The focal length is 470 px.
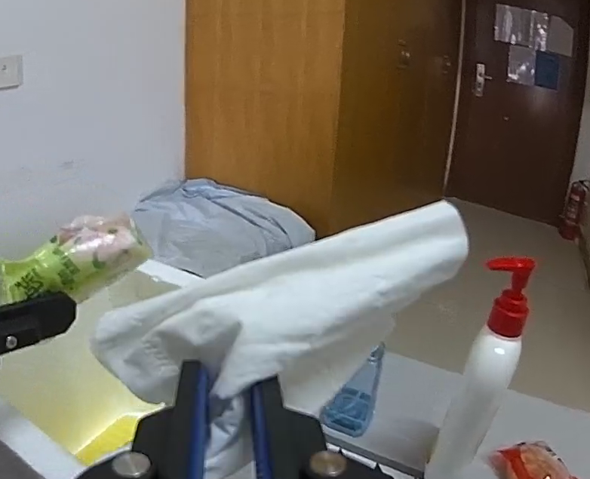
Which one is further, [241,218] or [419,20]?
[419,20]

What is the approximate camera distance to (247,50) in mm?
1414

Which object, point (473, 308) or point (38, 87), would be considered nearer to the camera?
point (38, 87)

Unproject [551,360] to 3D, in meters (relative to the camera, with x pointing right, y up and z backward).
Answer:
(1.137, -0.505, -1.744)

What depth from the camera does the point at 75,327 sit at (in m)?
0.287

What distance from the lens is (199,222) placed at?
1.410m

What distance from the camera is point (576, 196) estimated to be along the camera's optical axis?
10.015 feet

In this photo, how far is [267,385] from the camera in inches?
4.21

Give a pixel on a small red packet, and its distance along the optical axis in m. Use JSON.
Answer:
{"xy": [536, 474], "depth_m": 0.319}

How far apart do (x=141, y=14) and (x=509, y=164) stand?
3.056m

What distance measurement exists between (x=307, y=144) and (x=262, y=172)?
201 millimetres

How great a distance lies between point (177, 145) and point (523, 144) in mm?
2843

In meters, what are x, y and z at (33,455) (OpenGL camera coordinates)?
(-0.103, -0.088, -0.150)

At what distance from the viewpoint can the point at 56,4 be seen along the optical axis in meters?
1.009

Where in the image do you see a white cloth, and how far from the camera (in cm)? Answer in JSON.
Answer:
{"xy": [302, 301], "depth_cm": 11.7}

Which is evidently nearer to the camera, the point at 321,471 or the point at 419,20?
the point at 321,471

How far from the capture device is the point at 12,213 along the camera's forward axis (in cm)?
107.3

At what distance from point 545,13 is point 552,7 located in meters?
0.082

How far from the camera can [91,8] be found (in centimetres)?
111.5
